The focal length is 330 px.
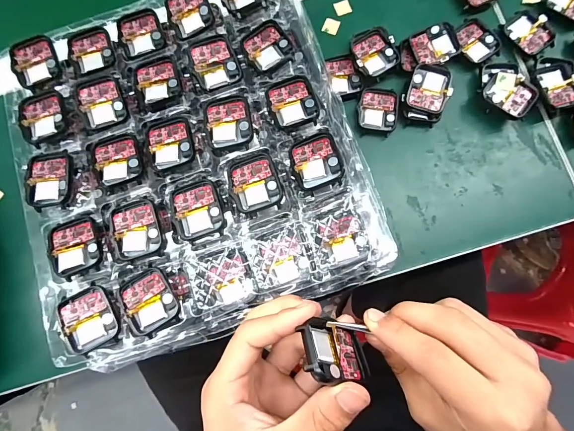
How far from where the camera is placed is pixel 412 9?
338 mm

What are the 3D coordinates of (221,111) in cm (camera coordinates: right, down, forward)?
(-5.3, -8.4, 26.4)

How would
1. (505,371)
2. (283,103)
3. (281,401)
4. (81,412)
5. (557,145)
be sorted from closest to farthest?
(505,371), (281,401), (283,103), (557,145), (81,412)

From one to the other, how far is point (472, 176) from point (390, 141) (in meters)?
0.084

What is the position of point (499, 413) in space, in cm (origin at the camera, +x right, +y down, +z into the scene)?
(10.5, 9.8, 16.2)

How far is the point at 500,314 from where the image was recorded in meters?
0.800

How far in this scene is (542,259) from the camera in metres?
1.015

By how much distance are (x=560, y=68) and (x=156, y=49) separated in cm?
37.2

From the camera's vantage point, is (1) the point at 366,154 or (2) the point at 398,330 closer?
(2) the point at 398,330

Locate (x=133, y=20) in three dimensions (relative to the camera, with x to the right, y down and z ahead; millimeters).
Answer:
(-138, -175, 295)

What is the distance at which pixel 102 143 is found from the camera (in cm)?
27.0

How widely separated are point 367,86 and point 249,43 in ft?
0.393

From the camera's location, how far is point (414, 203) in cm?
31.2

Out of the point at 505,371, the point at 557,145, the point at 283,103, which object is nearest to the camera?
the point at 505,371

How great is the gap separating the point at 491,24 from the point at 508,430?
35.0 centimetres

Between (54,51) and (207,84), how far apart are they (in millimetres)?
145

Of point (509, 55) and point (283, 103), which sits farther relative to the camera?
point (509, 55)

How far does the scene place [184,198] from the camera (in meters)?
0.257

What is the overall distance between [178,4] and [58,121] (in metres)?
0.143

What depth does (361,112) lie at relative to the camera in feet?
1.046

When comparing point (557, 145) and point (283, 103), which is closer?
point (283, 103)

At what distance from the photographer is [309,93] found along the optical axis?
0.264m

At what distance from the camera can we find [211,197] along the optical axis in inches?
10.10
